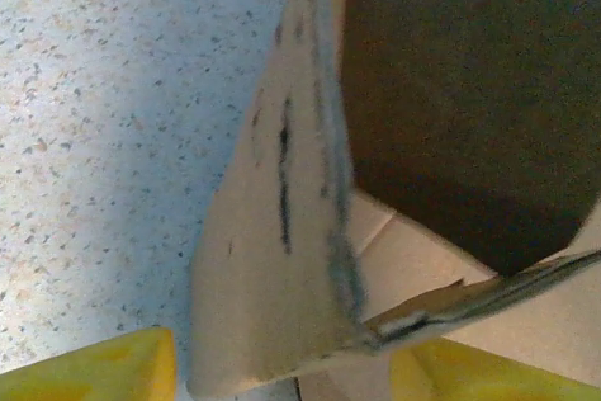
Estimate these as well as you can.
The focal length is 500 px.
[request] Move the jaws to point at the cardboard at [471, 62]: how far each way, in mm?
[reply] 25 mm right, 56 mm up
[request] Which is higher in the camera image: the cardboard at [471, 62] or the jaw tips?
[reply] the cardboard at [471, 62]
